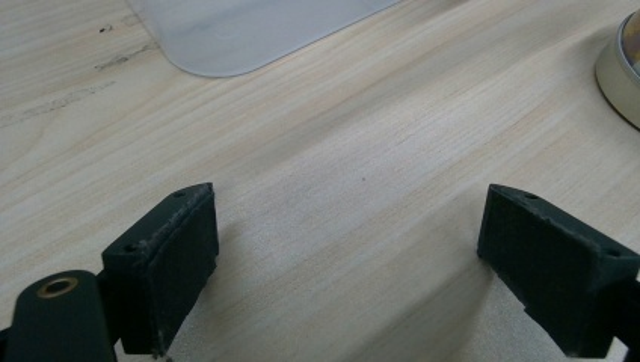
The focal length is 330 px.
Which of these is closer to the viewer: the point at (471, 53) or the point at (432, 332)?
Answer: The point at (432, 332) is the nearer one.
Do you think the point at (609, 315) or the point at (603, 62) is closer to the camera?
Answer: The point at (609, 315), I think.
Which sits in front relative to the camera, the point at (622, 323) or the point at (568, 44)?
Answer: The point at (622, 323) is closer.
